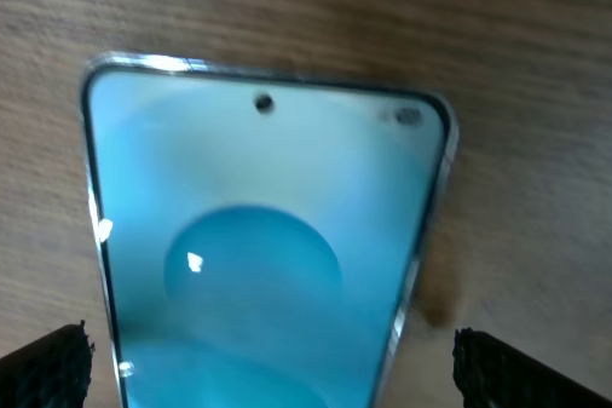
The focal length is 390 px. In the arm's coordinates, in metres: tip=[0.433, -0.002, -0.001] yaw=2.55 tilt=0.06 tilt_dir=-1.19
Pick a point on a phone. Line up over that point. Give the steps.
Phone: at (267, 173)
Where the gripper would land: (278, 325)
Gap right in the image: about -0.003 m
Gap up in the image: about 0.042 m
Image right, in the arm's axes = (cos(yaw), sin(yaw)) = (cos(2.55), sin(2.55)) = (-0.830, 0.558)
Image up, in the arm's axes = (-sin(yaw), cos(yaw)) = (-0.558, -0.830)
Move = gap right * image right + gap up * image up = -0.003 * (-0.830, 0.558) + 0.042 * (-0.558, -0.830) = (-0.021, -0.037) m
Goal = tip + move = (0.433, -0.002) + (-0.021, -0.037) = (0.412, -0.039) m
Length of the move = sqrt((-0.021)^2 + (-0.037)^2) = 0.043 m
Lined up before the move (within 0.02 m)? 0.043 >= 0.02, so no
